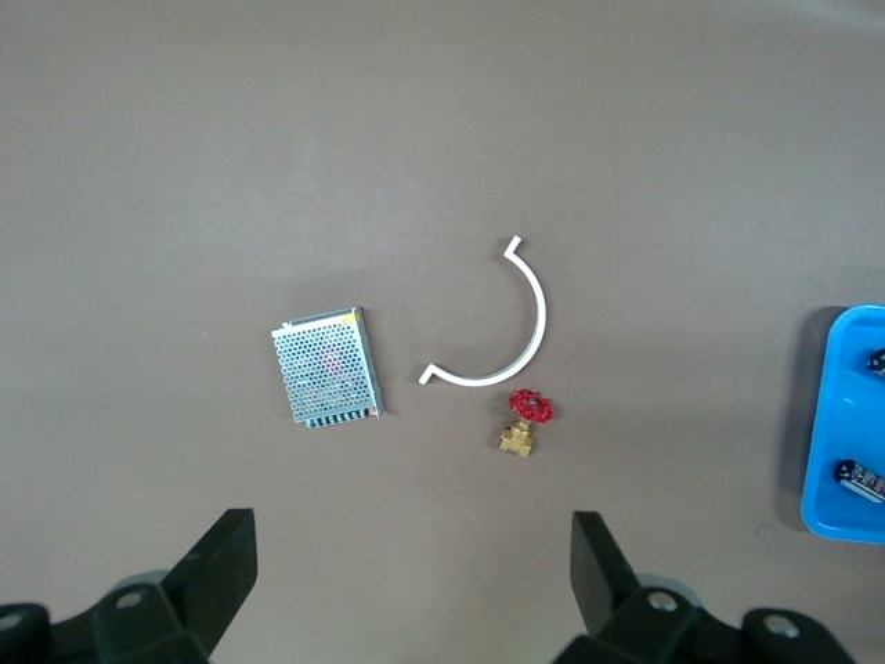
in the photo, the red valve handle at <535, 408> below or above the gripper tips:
above
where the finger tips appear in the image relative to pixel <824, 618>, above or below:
above
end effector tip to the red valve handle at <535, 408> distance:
447 millimetres
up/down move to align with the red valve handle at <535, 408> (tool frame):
down by 54 millimetres
